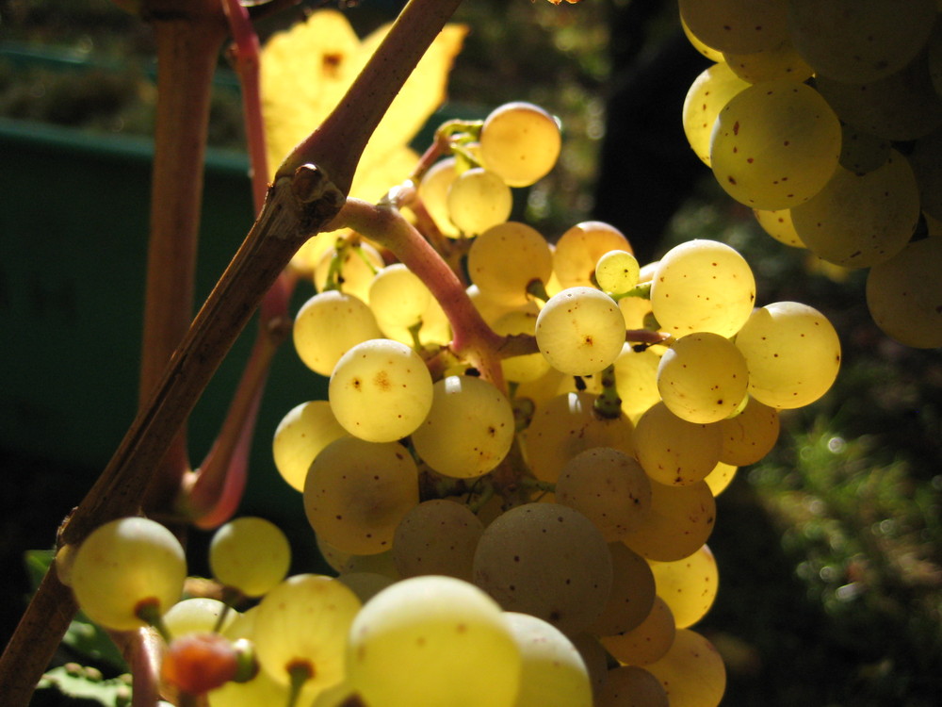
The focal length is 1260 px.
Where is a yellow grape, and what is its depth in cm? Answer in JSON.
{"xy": [774, 144], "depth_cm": 14.4}
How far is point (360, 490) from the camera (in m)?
0.149
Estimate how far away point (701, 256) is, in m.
0.155
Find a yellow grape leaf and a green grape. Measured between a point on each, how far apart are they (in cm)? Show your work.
Yellow grape leaf: at (325, 81), depth ≈ 22.0 cm
Green grape: at (545, 565), depth ≈ 13.2 cm
Difference across the image ≈ 7.7 cm
Depth difference = 22.0 − 13.2 = 8.8 cm
Total distance = √(difference across the image² + depth difference²) = √(7.7² + 8.8²) = 11.7 cm
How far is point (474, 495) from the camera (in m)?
0.157
